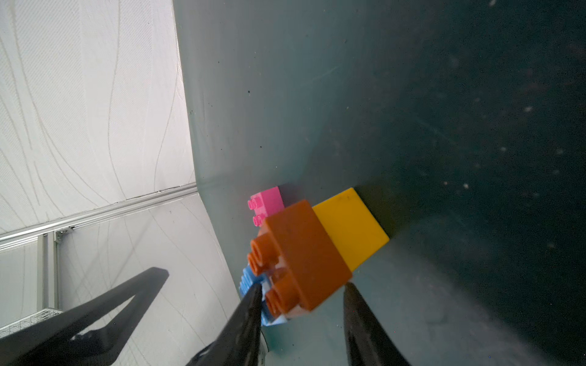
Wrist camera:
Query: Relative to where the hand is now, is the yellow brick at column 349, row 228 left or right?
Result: right
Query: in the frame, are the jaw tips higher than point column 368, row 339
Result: yes
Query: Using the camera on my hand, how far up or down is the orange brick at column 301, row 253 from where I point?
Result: up 0.026 m
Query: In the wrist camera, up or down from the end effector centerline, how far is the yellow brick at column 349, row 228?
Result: up 0.023 m
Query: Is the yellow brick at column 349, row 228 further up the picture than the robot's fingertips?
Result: yes
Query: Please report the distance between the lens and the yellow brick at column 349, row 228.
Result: 0.100 m
